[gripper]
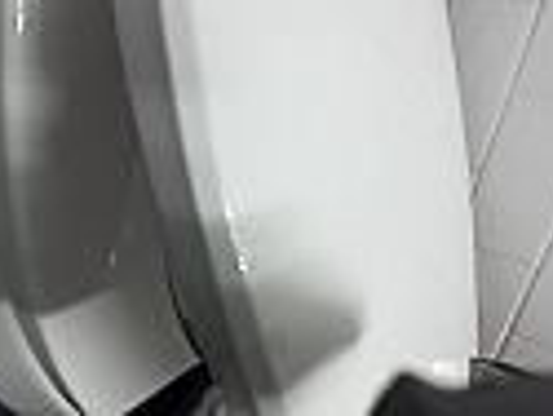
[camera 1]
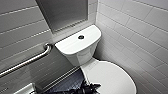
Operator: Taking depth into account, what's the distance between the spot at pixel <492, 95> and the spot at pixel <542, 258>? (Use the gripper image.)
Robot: 16.8 centimeters.
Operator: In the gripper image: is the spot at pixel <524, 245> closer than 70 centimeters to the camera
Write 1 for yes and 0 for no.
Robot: 1
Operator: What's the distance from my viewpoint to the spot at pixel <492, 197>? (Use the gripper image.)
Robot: 40.4 centimeters.
